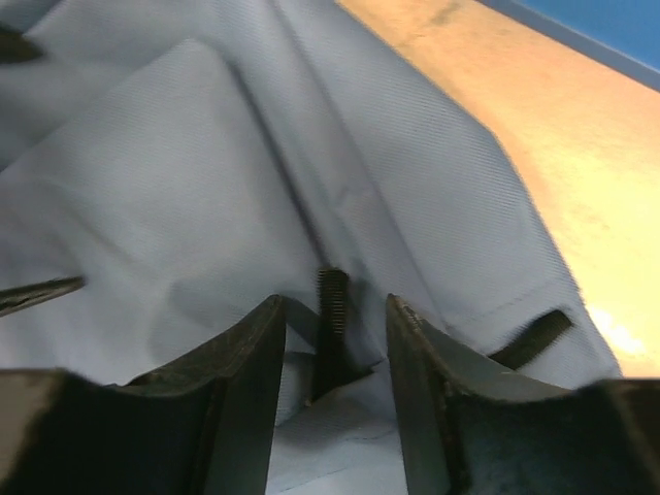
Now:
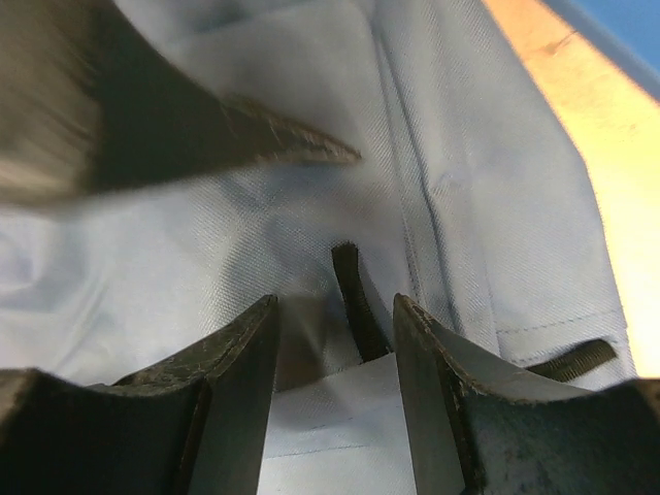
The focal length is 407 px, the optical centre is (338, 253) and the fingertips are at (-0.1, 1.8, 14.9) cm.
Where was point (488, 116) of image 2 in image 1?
[373, 116]
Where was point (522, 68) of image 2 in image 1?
[397, 56]
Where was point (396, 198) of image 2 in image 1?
[301, 226]
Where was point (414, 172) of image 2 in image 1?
[313, 193]
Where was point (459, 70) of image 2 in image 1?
[328, 80]
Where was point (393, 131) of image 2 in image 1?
[278, 160]
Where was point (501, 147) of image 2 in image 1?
[397, 145]
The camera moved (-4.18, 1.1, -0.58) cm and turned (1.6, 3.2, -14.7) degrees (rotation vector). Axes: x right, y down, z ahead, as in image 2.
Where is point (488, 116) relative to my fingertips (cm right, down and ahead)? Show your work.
Match in image 1: (373, 116)
Lens distortion: small
With the camera's turn undone = (373, 116) rotated by (-1.6, -3.2, 14.7) degrees = (382, 139)
Shift in x = 382 - 488 = -106 px
Pixels from centre = 382 - 338 = 44 px
Depth = (focal length × move right - pixels from centre × move ahead) / shift = (407 × (-4.18) - 44 × (-0.58)) / (-106) = (-1701.26 - (-25.52)) / (-106) = -1675.74 / (-106) = 15.8 cm
Right of the camera = (x - centre x) × depth / focal length = (488 - 338) × 15.8 / 407 = 5.8 cm
Down from the camera = (y - centre y) × depth / focal length = (116 - 253) × 15.8 / 407 = -5.3 cm
Offset = (right, down, depth) - fingertips = (5.8, -5.3, 15.8) - (-0.1, 1.8, 14.9) = (5.9, -7.1, 0.9) cm
Between the fingers? no
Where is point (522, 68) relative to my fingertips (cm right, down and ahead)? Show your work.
Match in image 1: (397, 56)
Lens distortion: small
With the camera's turn undone = (397, 56) rotated by (-1.6, -3.2, 14.7) degrees = (419, 90)
Shift in x = 419 - 522 = -103 px
Pixels from centre = 419 - 338 = 81 px
Depth = (focal length × move right - pixels from centre × move ahead) / shift = (407 × (-4.18) - 81 × (-0.58)) / (-103) = (-1701.26 - (-46.98)) / (-103) = -1654.28 / (-103) = 16.1 cm
Right of the camera = (x - centre x) × depth / focal length = (522 - 338) × 16.1 / 407 = 7.3 cm
Down from the camera = (y - centre y) × depth / focal length = (68 - 253) × 16.1 / 407 = -7.3 cm
Offset = (right, down, depth) - fingertips = (7.3, -7.3, 16.1) - (-0.1, 1.8, 14.9) = (7.4, -9.1, 1.2) cm
Between the fingers? no
